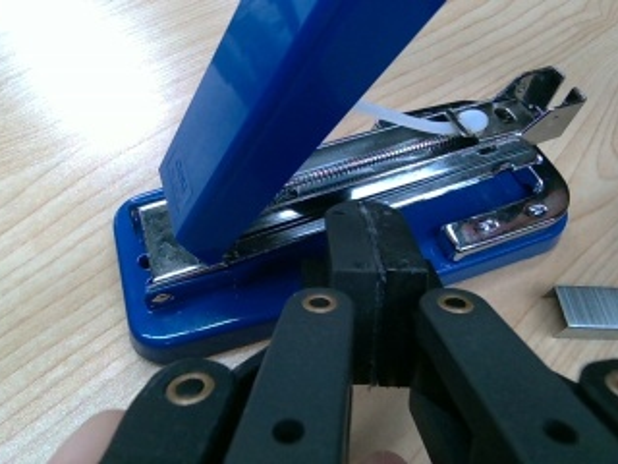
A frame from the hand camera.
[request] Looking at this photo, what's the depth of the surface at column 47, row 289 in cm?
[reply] 11.4 cm
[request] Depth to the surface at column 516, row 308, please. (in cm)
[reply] 11.9 cm
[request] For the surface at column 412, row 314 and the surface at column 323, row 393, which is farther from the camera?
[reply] the surface at column 412, row 314
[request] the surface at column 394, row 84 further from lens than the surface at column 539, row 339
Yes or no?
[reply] yes
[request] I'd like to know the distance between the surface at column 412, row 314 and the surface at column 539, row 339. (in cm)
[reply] 5.9 cm
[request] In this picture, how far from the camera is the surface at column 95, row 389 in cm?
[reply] 10.0 cm
